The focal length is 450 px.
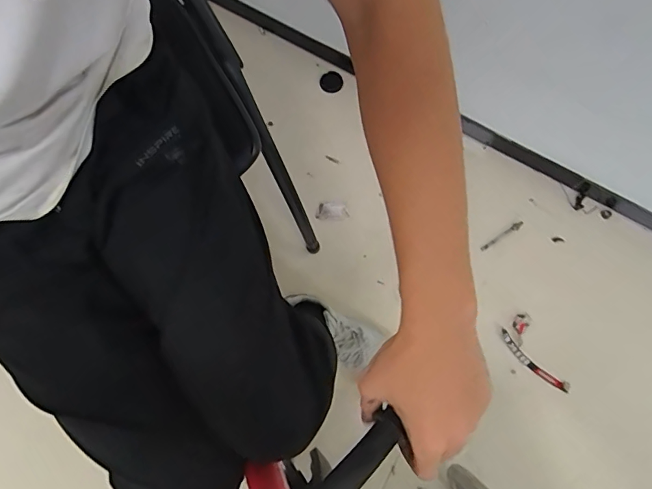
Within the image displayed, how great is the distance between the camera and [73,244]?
0.426 metres

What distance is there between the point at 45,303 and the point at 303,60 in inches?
34.51

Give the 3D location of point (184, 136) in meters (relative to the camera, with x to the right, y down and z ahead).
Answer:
(-0.136, -0.104, 0.436)

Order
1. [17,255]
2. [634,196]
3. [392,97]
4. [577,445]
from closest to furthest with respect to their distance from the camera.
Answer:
[392,97], [17,255], [577,445], [634,196]

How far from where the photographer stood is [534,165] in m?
1.039

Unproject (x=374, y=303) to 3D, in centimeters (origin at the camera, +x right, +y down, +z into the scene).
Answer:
(10.2, 12.4, 95.2)

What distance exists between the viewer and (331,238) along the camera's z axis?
991 mm

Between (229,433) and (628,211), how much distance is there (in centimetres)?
100.7

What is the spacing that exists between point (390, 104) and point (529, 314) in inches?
30.45

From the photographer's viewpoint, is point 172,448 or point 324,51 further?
point 324,51

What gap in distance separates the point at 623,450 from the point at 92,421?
942 millimetres

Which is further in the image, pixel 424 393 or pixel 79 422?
pixel 79 422

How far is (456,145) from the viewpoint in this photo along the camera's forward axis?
1.035 feet

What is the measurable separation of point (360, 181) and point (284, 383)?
661 mm

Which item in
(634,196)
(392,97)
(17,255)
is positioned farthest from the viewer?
(634,196)

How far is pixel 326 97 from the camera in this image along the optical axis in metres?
1.087

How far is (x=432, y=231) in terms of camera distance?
12.41 inches

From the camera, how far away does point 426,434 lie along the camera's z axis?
0.325 meters

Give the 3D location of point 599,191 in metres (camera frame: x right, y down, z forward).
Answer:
(0.602, -0.117, 1.010)

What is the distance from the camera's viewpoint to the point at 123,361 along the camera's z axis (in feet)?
1.392

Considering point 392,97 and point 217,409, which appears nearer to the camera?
point 392,97

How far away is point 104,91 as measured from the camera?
0.405m

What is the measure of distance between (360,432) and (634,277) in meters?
0.695
